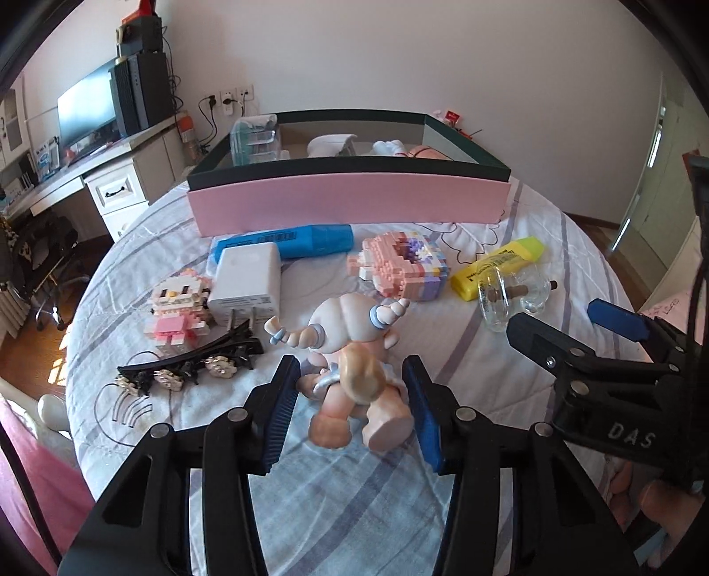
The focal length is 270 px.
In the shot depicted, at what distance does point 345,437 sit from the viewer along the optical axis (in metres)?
0.093

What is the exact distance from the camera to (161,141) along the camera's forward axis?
83.3cm

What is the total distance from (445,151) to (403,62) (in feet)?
3.841

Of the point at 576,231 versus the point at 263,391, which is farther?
the point at 576,231

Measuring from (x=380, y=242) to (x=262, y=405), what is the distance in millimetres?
123

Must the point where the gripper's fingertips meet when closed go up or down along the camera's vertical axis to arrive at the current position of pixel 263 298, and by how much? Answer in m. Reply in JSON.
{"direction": "up", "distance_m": 0.031}

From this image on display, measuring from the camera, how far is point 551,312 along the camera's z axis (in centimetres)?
15.8

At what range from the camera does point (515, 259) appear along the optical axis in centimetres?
17.7

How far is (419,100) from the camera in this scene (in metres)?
1.137

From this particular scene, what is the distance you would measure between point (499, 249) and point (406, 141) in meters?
0.287

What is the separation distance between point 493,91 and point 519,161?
0.531m

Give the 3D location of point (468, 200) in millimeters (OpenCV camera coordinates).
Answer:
(107, -82, 217)

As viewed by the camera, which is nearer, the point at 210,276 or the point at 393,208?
the point at 210,276

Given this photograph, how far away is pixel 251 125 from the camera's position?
179 mm

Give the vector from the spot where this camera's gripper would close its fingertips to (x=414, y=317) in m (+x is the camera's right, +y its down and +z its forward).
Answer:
(0.039, -0.020, 0.027)

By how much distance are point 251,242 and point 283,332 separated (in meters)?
0.106

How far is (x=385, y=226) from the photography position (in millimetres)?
225

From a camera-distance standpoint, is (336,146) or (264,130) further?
(336,146)

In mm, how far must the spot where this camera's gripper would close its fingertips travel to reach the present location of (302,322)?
38

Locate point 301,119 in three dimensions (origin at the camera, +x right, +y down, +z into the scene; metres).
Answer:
(-0.071, -0.258, 0.345)

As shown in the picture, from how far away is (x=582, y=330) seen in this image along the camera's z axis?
0.475ft

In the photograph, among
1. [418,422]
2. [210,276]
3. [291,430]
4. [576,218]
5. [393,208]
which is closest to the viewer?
[418,422]

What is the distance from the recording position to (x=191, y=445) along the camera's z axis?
0.063m

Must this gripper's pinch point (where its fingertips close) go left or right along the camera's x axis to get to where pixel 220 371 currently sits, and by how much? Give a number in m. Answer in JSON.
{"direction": "left", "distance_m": 0.064}

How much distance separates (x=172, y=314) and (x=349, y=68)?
4.580ft

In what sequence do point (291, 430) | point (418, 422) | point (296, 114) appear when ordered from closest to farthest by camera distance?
point (418, 422) → point (291, 430) → point (296, 114)

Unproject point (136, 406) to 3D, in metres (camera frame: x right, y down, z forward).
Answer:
(-0.116, 0.063, 0.106)
